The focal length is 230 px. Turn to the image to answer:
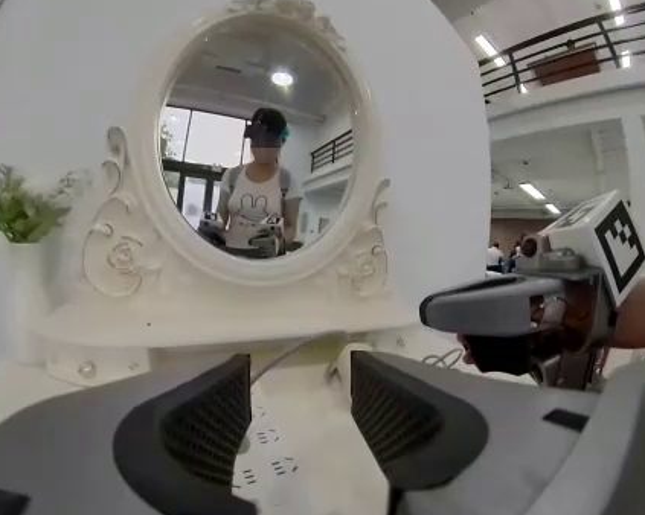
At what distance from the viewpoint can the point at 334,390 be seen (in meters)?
0.361

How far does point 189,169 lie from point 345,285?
429mm

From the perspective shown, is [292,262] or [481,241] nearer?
[292,262]

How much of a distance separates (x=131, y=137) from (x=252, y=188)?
0.258 metres

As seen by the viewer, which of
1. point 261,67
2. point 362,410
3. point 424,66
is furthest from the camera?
point 424,66

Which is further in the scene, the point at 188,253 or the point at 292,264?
the point at 292,264

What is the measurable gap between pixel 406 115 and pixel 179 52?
0.612 meters

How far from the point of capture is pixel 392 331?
48.1cm

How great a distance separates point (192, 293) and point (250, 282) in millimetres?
112

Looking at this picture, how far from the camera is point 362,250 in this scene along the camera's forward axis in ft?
1.835

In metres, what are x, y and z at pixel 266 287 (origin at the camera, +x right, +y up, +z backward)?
(-0.112, -0.061, -0.451)

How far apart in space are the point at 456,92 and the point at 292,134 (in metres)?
0.794

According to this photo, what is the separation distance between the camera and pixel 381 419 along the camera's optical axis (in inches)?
3.36

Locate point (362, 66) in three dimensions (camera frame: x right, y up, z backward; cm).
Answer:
(11.8, 50.8, -49.6)

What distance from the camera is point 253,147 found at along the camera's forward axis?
0.460 metres

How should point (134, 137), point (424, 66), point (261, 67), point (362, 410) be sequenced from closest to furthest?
point (362, 410) < point (134, 137) < point (261, 67) < point (424, 66)

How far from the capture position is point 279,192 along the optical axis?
49.8 centimetres

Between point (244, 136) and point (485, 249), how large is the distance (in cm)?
108.1

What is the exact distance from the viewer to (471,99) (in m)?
0.831

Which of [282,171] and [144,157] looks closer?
[144,157]

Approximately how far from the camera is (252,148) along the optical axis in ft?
1.506

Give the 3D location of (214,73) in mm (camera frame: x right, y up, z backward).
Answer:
(-231, 401, -377)

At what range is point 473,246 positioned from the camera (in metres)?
0.880
